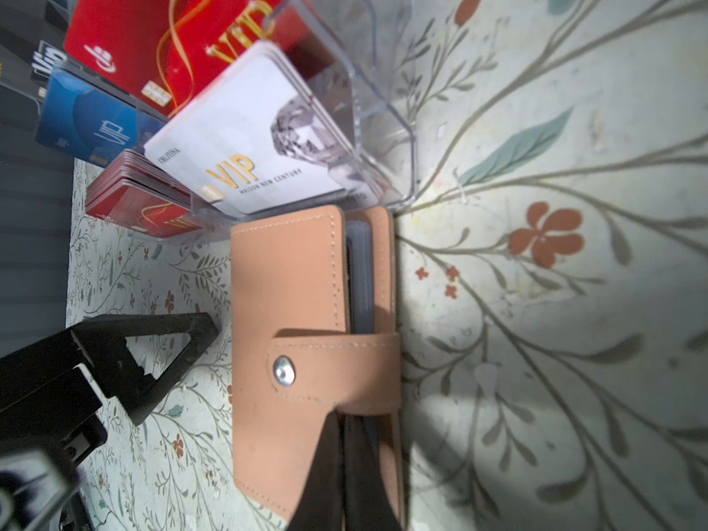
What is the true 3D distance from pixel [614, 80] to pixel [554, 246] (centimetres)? About 3.7 centimetres
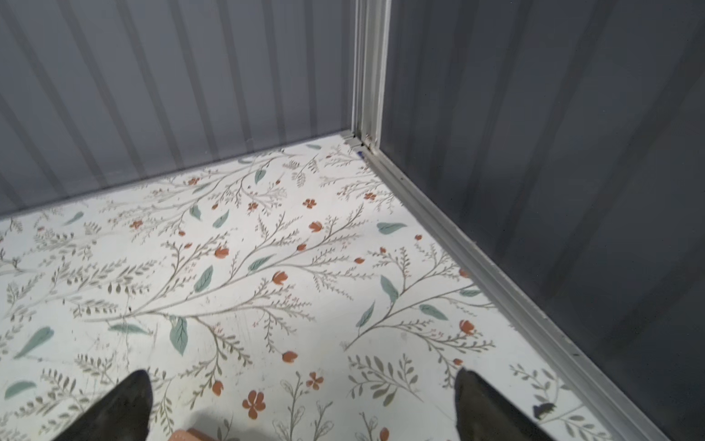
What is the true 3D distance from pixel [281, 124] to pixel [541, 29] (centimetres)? About 34.6 centimetres
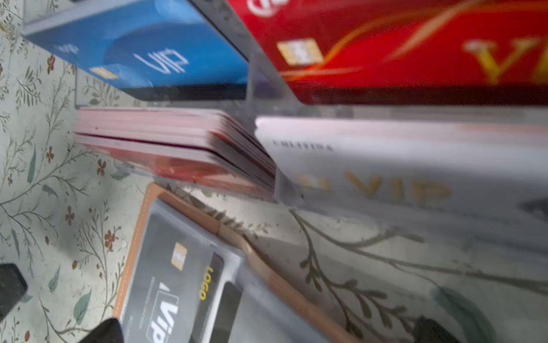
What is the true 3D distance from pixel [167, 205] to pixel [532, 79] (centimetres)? About 15.6 centimetres
